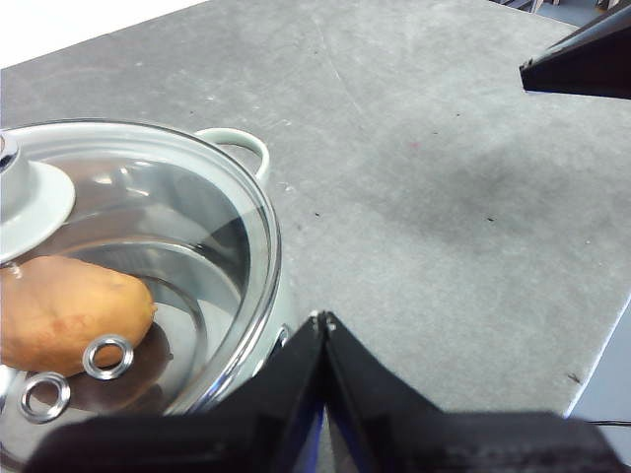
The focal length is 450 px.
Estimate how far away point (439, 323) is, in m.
0.344
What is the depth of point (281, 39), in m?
0.673
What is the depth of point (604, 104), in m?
0.552
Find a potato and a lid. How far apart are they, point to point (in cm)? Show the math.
Potato: pixel (62, 303), depth ≈ 20.7 cm
Lid: pixel (170, 214), depth ≈ 28.1 cm
Gap in the image plane ≈ 5.1 cm
Depth gap = 28.1 − 20.7 = 7.4 cm
Total distance = √(gap in the image plane² + depth gap²) = √(5.1² + 7.4²) = 9.0 cm
